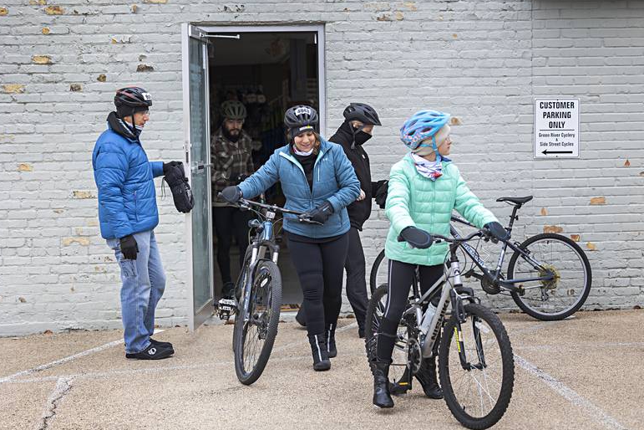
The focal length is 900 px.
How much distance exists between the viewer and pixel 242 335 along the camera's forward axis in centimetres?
620

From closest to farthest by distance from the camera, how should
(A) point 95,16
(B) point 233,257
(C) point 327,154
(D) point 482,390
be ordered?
(D) point 482,390 < (C) point 327,154 < (A) point 95,16 < (B) point 233,257

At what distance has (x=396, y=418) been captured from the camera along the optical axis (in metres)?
5.24

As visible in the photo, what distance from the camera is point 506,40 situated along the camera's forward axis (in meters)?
8.29

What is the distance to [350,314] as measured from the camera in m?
8.41

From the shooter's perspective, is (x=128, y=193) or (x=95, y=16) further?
(x=95, y=16)

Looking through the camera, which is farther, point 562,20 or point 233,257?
point 233,257

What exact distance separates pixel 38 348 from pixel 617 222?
5.32 m

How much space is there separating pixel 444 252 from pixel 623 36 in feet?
13.6

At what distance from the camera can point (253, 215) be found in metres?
10.4

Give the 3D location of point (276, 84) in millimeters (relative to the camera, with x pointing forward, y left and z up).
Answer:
(14490, 724, 2084)

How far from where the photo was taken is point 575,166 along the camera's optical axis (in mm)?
8412

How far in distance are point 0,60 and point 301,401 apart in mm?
4383

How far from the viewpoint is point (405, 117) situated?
8.27 m

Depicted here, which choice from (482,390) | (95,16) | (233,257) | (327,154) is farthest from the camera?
(233,257)

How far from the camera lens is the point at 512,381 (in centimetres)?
467

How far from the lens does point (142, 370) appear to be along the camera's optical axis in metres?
6.62

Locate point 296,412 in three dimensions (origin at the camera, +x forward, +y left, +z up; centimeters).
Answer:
(542, 15, -119)

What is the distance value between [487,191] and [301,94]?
4.05 m

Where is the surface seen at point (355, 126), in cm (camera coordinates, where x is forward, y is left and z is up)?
(726, -27, 71)

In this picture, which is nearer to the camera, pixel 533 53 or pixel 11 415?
pixel 11 415

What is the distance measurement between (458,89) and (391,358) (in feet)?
11.8

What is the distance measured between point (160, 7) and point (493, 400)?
486 cm
